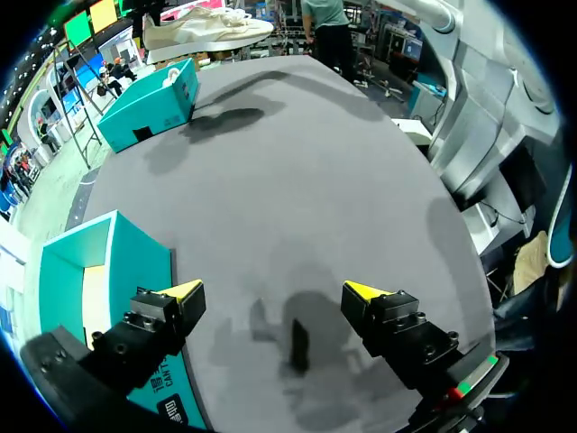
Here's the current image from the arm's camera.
| pixel [260, 186] vs pixel [290, 327] depth delta | 114 mm |
| farther item, pixel [425, 237] vs pixel [140, 233] | pixel [425, 237] |
| pixel [441, 171] range from camera | 570 mm |
| pixel [317, 251] depth (from camera) | 285 mm |
| pixel [151, 236] z distance from camera | 300 mm |
| pixel [140, 233] to pixel [425, 237] straight line | 475 mm |
